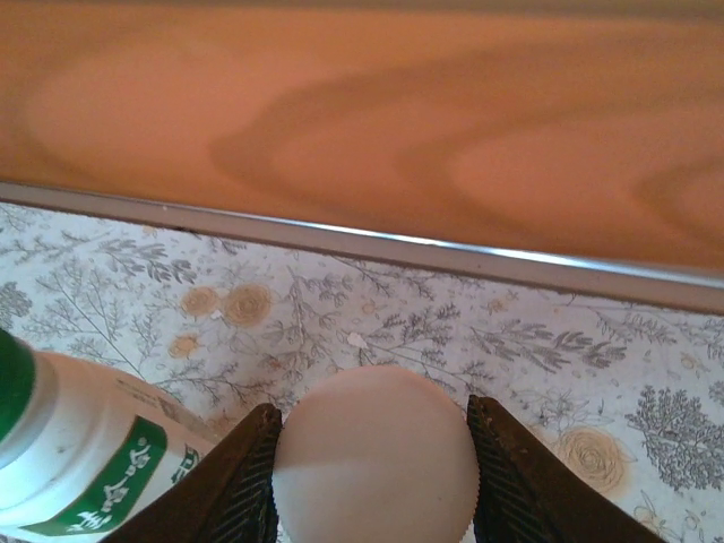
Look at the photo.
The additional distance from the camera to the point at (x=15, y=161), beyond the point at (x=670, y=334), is 15.0 cm.
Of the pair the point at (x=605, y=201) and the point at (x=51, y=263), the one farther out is the point at (x=51, y=263).
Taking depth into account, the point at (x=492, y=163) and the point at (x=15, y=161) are 48.2 cm apart.
